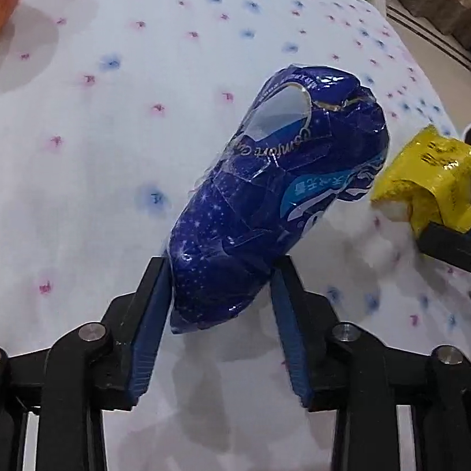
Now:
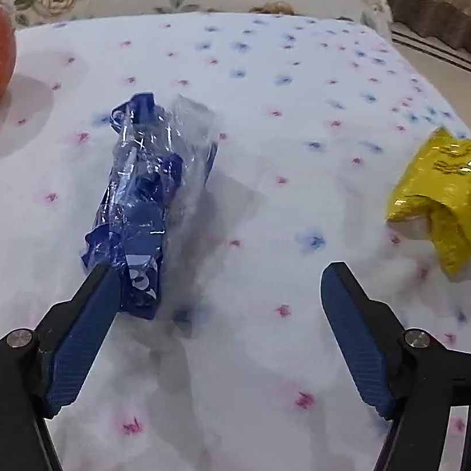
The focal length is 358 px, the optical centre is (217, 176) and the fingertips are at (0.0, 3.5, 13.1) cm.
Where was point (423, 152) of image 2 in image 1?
[413, 143]
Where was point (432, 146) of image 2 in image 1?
[421, 139]
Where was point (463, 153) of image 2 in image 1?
[448, 150]
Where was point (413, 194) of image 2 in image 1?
[400, 178]
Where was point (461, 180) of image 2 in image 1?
[445, 172]
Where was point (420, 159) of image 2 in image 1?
[409, 149]
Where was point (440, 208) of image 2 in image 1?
[422, 195]
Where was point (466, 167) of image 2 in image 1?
[450, 163]
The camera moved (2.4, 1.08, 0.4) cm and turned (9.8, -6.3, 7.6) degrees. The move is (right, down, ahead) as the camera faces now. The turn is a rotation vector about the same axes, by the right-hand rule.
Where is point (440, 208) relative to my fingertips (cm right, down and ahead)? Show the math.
Same point in image 1: (422, 195)
Lens distortion: large, but it mostly cancels out here
Corrected for the turn = (422, 195) rotated by (-9.8, 6.3, -7.6) degrees = (488, 228)
Parallax in x = 488 - 440 = 48 px
Pixels from centre = 488 - 217 = 271 px
Depth = (focal length * move right - pixels from centre * move ahead) / parallax = (358 * 2.4 - 271 * 0.4) / 48 = (859.2 - 108.4) / 48 = 750.8 / 48 = 15.6 cm
Right of the camera ≈ 11.3 cm
Down from the camera ≈ 1.6 cm
From the fingertips = (right, down, depth) - fingertips = (11.3, 1.6, 15.6) - (0.0, 3.5, 13.1) = (11.3, -1.9, 2.5) cm
Between the fingers? no
